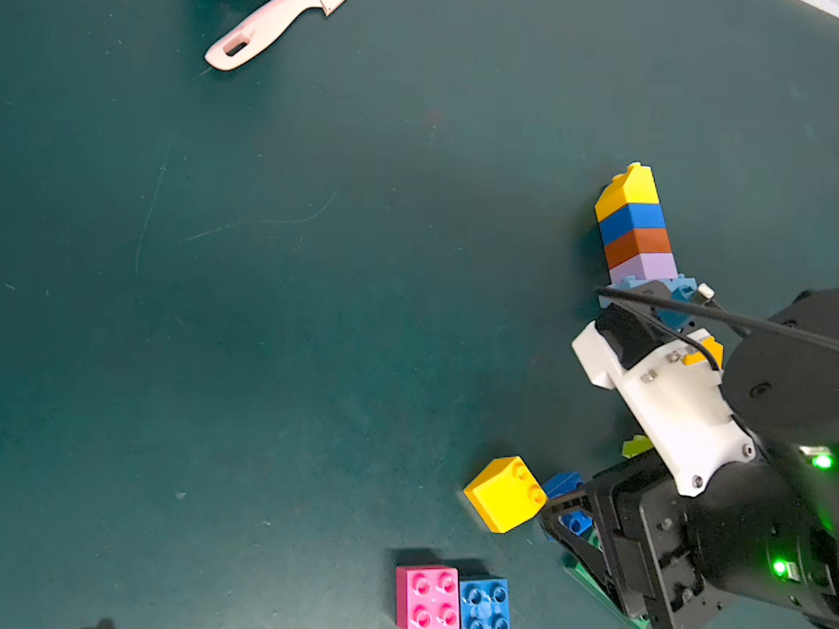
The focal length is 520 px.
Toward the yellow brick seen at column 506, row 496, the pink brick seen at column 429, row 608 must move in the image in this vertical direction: up.
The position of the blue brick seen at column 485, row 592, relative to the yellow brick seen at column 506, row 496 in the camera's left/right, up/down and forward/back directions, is 13 millimeters to the left, 53 millimeters down and 2 millimeters back.
